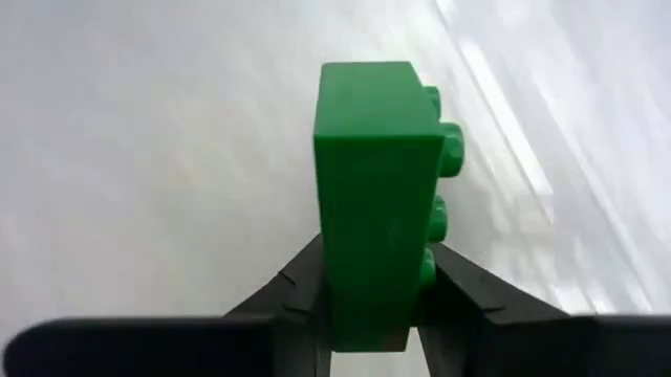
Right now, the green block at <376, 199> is 5.2 cm from the gripper tips.
